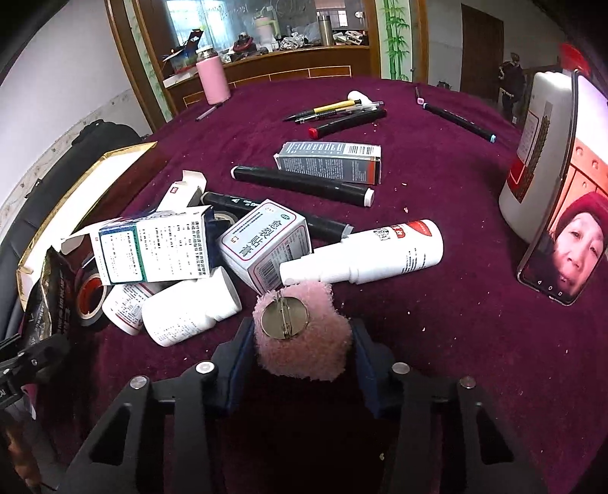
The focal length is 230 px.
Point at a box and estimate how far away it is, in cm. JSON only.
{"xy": [271, 235], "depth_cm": 12.9}
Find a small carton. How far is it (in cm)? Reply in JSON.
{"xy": [163, 246], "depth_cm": 10.8}
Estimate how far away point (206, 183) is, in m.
0.243
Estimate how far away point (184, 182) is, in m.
0.203
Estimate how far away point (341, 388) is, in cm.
10.9
